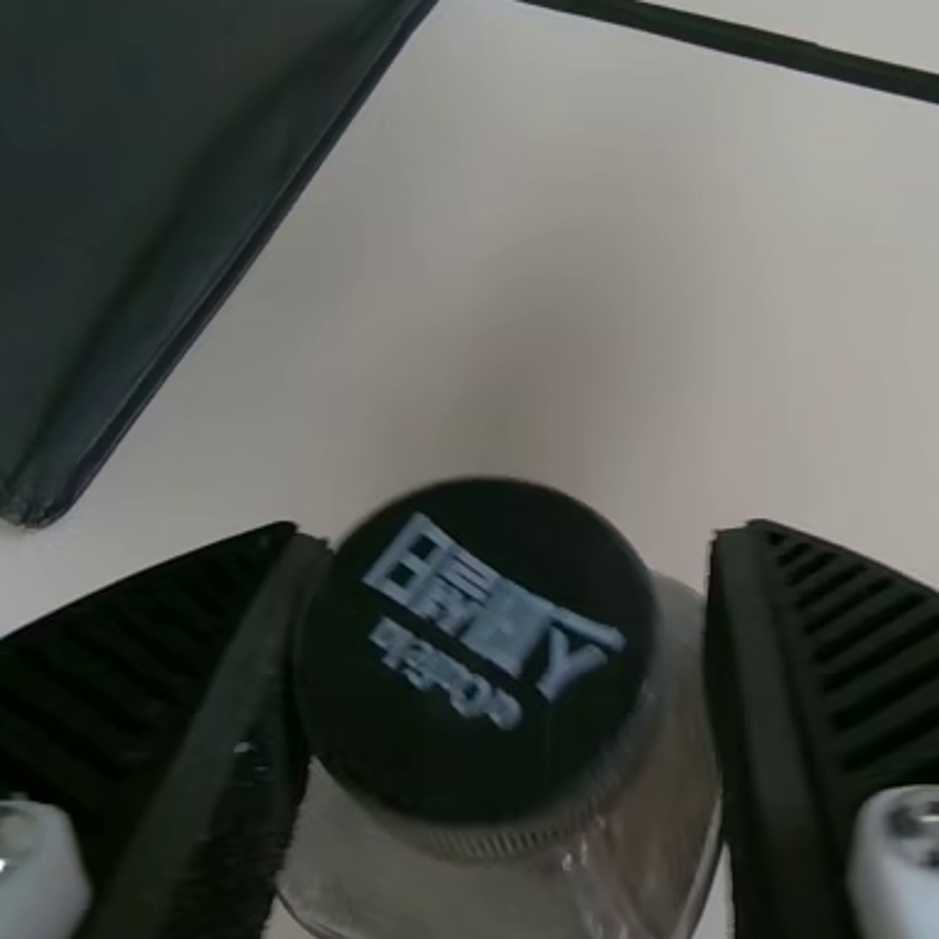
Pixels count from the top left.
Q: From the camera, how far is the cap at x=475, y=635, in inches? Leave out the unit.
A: 4.0
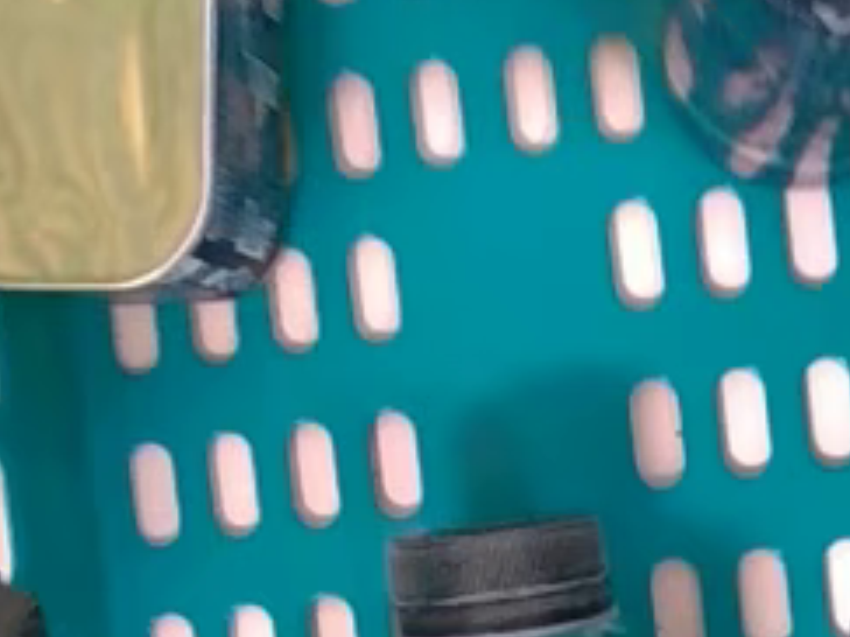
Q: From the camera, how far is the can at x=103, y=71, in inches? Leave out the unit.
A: 9.6
